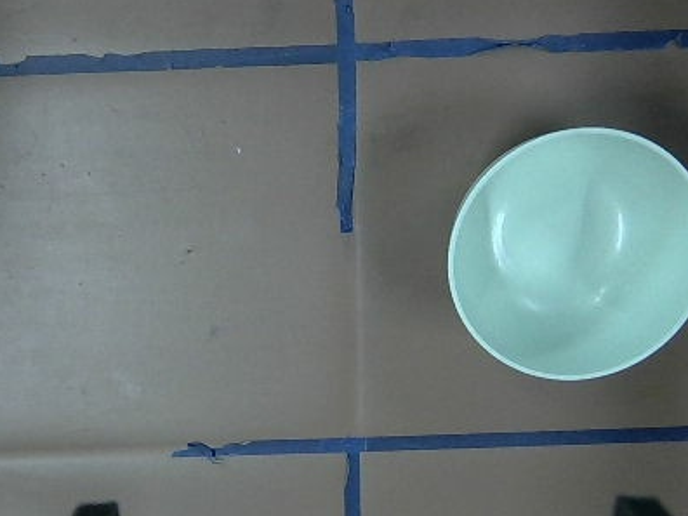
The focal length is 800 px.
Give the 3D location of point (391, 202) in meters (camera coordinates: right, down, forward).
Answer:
(0.027, -0.032, 0.459)

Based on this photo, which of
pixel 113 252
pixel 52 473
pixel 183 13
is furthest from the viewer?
pixel 52 473

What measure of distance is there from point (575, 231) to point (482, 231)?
0.056 meters

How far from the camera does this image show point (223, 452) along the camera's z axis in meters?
0.503

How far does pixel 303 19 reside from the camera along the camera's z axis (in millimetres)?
426

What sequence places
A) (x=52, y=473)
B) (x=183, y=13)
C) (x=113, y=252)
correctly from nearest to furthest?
(x=183, y=13) < (x=113, y=252) < (x=52, y=473)

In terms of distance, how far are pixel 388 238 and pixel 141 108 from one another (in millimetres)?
157

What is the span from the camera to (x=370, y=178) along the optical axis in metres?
0.454

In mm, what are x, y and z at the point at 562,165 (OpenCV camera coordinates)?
(121, -51, 449)

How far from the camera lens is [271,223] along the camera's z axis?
1.508 ft

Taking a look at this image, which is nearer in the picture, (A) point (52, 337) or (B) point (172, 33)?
(B) point (172, 33)

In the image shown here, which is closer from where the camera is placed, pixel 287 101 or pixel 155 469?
pixel 287 101

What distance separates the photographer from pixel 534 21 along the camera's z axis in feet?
1.417

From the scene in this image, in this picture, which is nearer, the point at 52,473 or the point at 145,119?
the point at 145,119

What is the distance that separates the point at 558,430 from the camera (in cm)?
50.8

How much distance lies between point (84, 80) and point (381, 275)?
7.88 inches

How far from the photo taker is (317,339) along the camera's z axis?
1.583ft

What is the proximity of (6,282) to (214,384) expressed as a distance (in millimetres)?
137

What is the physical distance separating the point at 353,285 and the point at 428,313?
0.157 feet

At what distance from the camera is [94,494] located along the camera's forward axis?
0.509 meters

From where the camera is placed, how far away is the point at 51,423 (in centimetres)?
49.3

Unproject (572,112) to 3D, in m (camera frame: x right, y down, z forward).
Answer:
(0.126, -0.081, 0.448)

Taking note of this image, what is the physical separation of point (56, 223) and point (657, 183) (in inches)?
12.99
